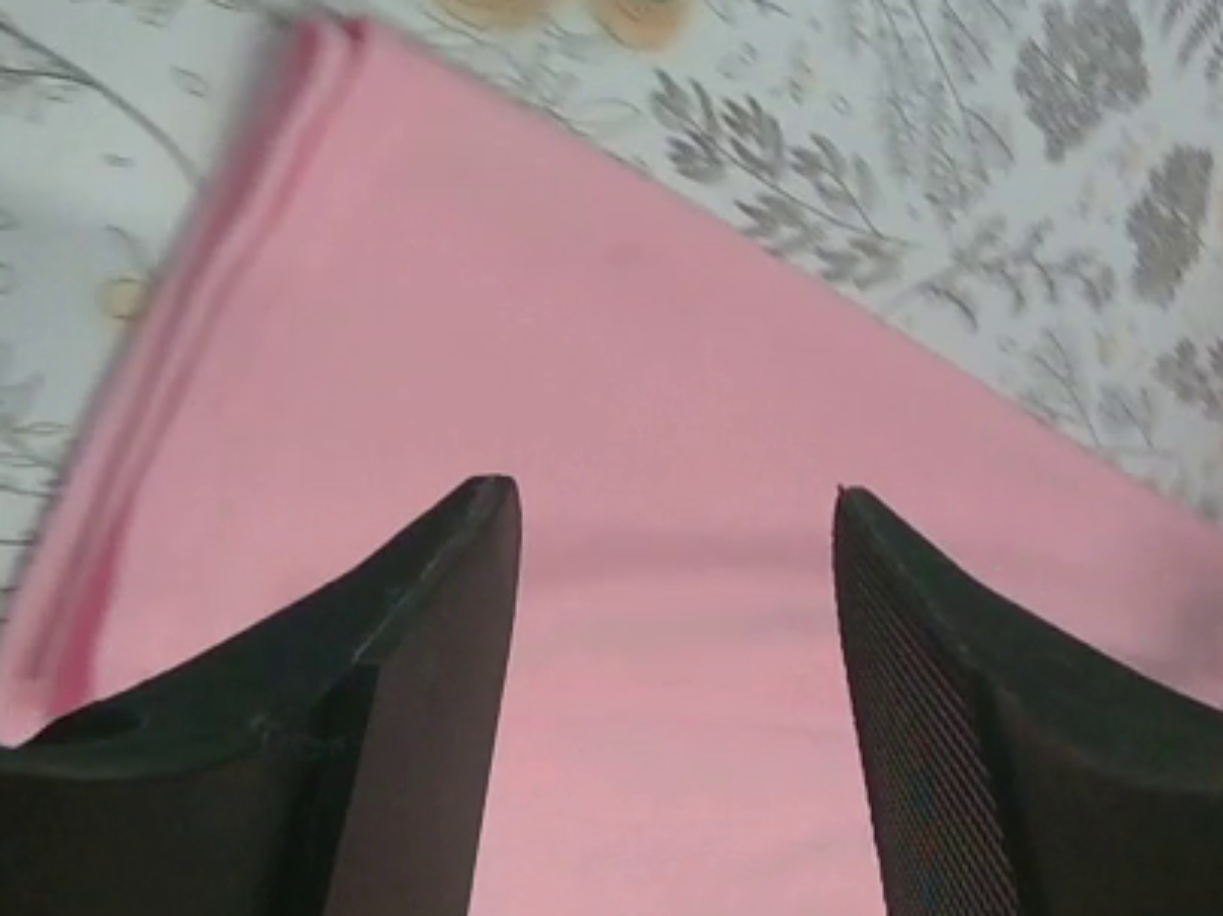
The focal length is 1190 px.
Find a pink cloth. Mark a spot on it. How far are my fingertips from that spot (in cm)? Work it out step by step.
Where the fingertips would meet: at (666, 507), depth ≈ 14.9 cm
Pink cloth: at (420, 292), depth ≈ 25.8 cm
Forward = object depth − fingertip depth = 25.8 − 14.9 = 10.9 cm
Right of the fingertips ≈ -5.4 cm
Down from the fingertips ≈ -3.3 cm
Total distance = √(forward² + right² + down²) = √(10.9² + (-5.4)² + (-3.3)²) = 12.6 cm
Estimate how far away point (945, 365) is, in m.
0.382
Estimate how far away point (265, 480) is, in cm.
24.7
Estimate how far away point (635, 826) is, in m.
0.352
